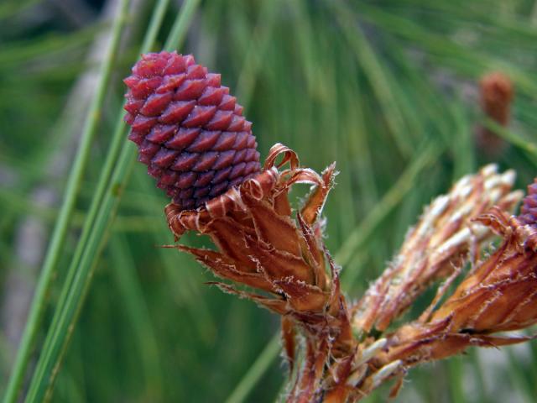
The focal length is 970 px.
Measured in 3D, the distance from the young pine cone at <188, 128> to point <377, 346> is 3.0 cm.
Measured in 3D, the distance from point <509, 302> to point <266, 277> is 2.4 cm.
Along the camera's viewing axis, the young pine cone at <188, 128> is 9.1 cm out.
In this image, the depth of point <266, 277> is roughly 9.5 cm.
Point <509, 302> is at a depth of 9.5 cm.
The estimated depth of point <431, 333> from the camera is 9.9 cm.
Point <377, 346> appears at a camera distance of 9.9 cm.
